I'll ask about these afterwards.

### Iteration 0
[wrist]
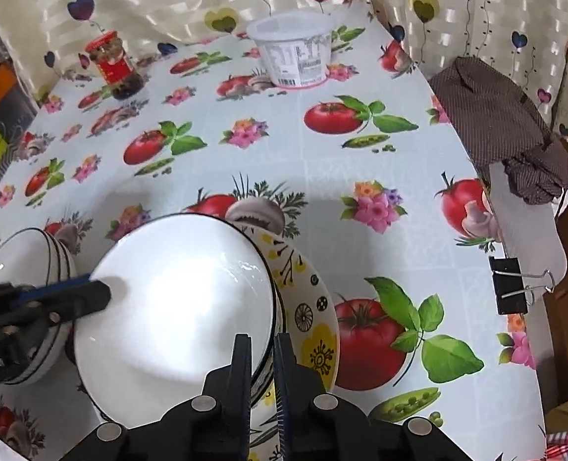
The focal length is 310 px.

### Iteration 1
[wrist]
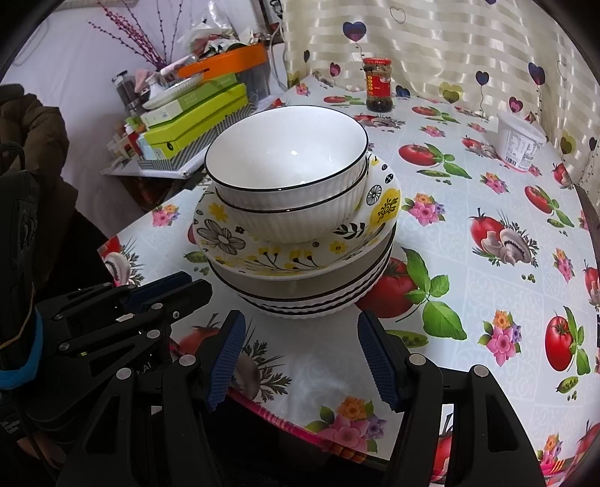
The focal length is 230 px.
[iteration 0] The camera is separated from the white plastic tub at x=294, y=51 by 331 mm.
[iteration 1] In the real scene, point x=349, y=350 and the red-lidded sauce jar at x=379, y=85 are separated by 518 mm, point to point.
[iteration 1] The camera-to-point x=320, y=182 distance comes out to 119 mm.
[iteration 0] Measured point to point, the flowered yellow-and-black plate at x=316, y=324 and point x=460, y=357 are 116 mm apart.
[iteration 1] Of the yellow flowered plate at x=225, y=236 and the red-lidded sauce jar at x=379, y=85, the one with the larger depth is the red-lidded sauce jar.
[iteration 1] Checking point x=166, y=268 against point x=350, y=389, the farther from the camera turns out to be point x=166, y=268.
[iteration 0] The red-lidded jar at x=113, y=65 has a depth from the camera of 420 mm.
